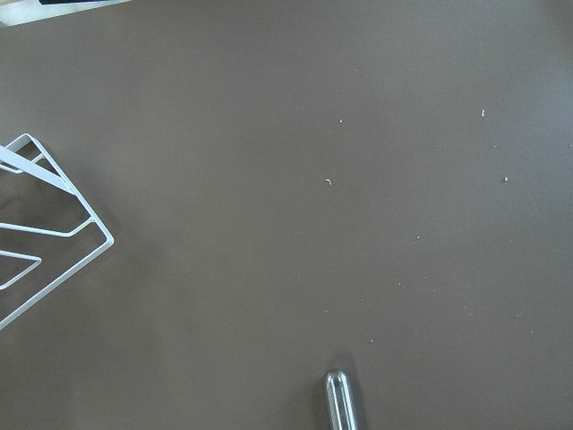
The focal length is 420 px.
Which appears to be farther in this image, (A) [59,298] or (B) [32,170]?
(A) [59,298]

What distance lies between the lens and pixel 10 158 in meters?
0.295

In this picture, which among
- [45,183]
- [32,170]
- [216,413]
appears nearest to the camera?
[32,170]

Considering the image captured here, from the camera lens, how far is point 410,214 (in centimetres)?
40.7

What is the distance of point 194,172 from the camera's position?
0.403 meters

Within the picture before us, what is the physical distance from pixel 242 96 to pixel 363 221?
6.86 inches

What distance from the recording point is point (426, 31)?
0.441 meters

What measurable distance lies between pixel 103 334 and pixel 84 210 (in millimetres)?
116

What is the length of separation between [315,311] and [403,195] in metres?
0.141

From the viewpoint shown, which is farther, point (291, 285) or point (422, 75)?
point (422, 75)

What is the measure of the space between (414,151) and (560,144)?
0.506 feet

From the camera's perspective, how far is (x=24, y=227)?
0.325 m

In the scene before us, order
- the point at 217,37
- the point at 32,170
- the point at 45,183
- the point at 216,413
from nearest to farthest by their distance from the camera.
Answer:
1. the point at 32,170
2. the point at 216,413
3. the point at 45,183
4. the point at 217,37

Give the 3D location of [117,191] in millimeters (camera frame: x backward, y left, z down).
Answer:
(-397, 161, -25)

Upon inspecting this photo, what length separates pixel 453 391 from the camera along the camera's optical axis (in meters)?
0.381

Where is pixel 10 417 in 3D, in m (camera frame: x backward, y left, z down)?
(-0.359, 0.240, 0.173)

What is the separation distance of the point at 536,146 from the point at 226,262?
0.335 metres

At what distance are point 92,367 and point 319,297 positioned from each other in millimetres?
212

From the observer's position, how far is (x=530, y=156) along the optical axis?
0.423m

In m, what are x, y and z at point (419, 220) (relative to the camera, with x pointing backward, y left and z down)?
(-0.406, -0.129, 0.003)

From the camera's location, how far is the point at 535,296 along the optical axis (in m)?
0.400

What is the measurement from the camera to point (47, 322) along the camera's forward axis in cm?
37.3

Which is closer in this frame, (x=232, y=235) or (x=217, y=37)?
(x=232, y=235)
